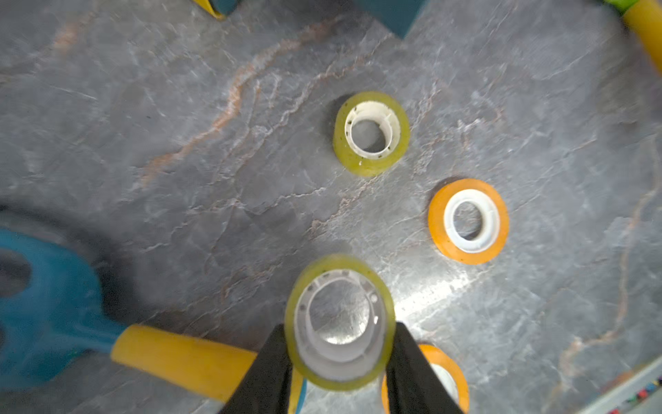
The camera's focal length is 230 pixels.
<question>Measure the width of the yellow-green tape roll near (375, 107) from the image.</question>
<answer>4.7cm.</answer>
